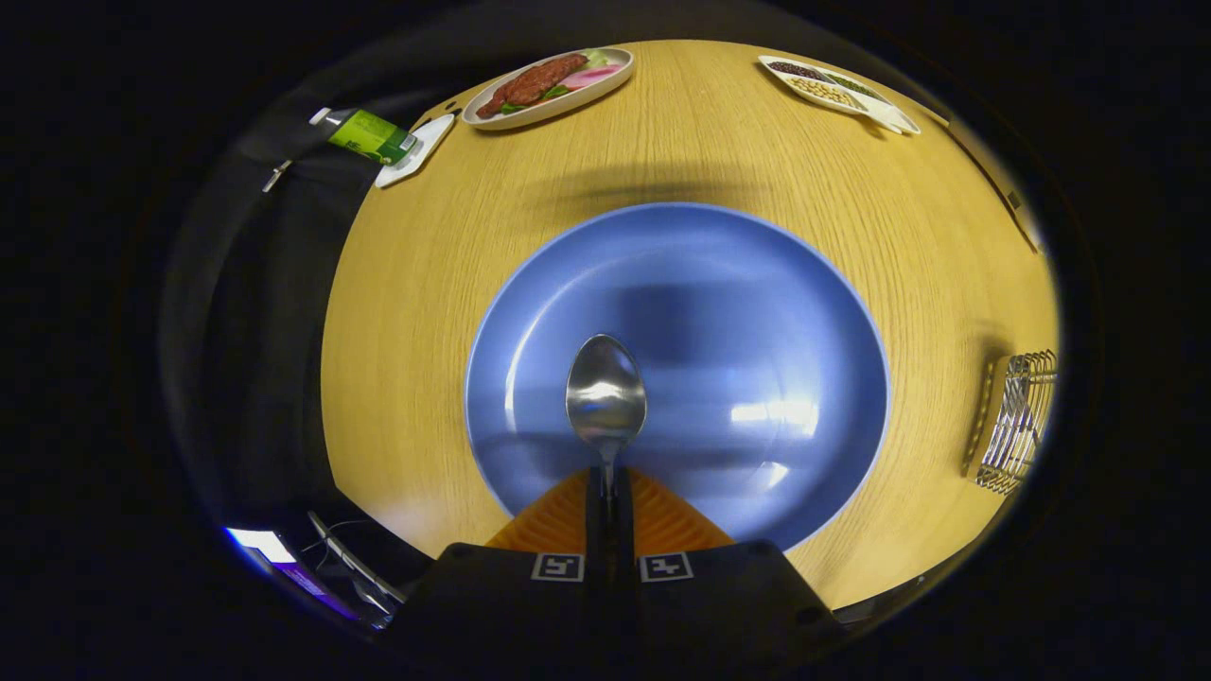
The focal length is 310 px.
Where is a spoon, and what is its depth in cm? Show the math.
Location: (607, 395)
Edge pixels: (576, 433), (646, 408)
Size in pixels = sqrt((646 - 576)**2 + (433 - 408)**2) = 74 px
Actual size ~ 3.7 cm
Distance from the camera = focal length * actual size / size in pixels = 310 * 3.7 / 74 = 15.5 cm
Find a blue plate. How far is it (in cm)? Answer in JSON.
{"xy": [738, 318], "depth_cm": 14.0}
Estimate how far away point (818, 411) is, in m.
0.122
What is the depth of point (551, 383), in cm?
16.4
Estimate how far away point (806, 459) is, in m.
0.121
